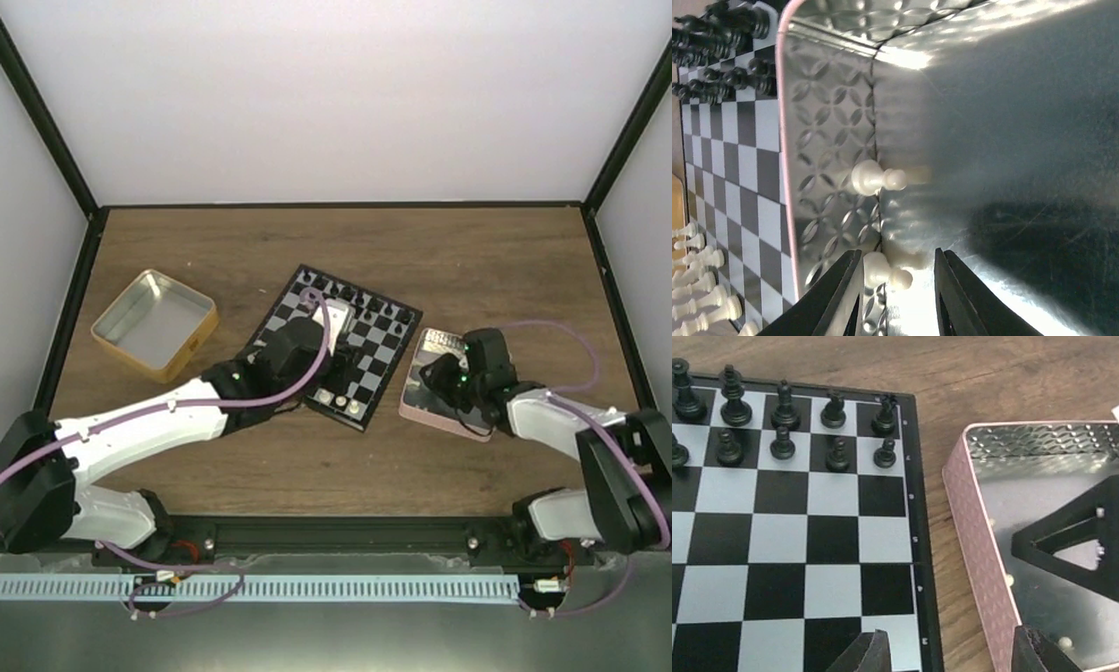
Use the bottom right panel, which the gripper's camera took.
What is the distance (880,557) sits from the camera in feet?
0.919

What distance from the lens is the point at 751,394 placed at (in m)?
0.322

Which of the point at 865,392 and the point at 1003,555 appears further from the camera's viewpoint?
the point at 865,392

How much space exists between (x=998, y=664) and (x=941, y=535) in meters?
0.094

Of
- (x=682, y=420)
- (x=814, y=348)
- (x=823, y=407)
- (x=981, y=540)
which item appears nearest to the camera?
(x=981, y=540)

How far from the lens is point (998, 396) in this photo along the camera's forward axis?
0.390 metres

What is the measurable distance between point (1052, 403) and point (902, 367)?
0.468ft

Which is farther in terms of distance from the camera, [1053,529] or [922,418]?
[922,418]

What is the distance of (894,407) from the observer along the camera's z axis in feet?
1.111

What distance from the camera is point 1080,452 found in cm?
36.8

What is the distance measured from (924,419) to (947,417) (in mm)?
20

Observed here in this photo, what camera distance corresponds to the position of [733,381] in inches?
10.98

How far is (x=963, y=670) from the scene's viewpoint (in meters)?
0.271

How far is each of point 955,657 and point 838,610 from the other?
0.079 meters

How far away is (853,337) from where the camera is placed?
391 millimetres

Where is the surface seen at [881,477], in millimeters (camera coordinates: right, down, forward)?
(-9, -18, 309)

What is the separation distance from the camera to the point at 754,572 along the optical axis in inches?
10.34

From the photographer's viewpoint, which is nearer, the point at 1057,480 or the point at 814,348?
the point at 1057,480

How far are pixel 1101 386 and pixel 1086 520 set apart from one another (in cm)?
23.8

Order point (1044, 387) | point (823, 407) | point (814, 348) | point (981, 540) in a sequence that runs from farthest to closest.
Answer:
point (1044, 387)
point (814, 348)
point (823, 407)
point (981, 540)

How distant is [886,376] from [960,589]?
0.190m

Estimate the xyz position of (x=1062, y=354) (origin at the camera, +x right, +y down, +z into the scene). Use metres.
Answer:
(0.170, -0.154, 0.436)

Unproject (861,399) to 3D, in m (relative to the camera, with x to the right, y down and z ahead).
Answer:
(-0.024, -0.078, 0.338)
